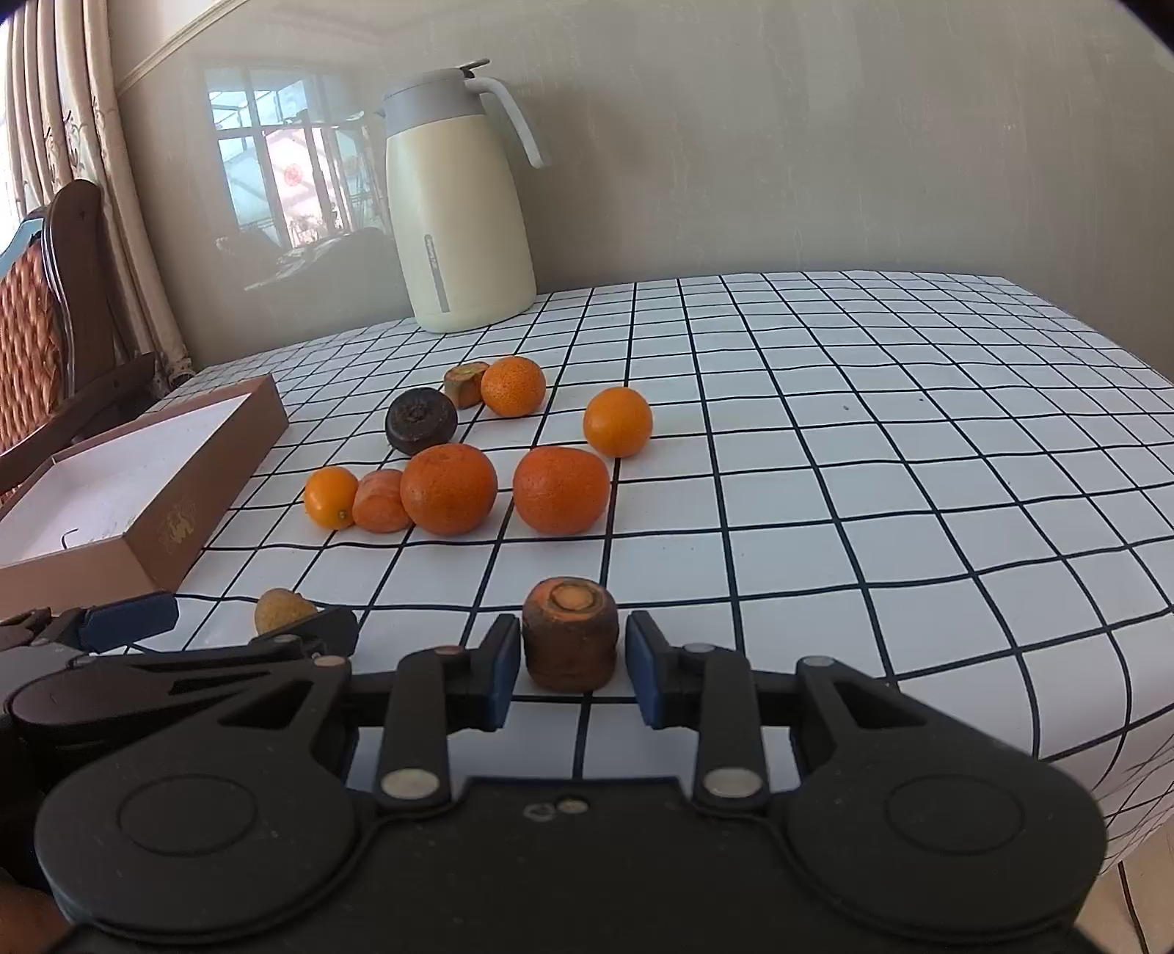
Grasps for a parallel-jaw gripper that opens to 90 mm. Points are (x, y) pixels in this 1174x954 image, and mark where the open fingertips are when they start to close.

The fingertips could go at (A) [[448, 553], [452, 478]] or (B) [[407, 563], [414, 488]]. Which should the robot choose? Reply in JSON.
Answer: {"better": "A", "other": "blocked"}

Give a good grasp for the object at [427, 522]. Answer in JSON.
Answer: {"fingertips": [[398, 547], [512, 477]]}

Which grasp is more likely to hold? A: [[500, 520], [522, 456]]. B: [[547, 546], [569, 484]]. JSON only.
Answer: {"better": "B", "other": "slips"}

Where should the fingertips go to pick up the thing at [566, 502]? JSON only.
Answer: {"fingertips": [[503, 540], [626, 484]]}

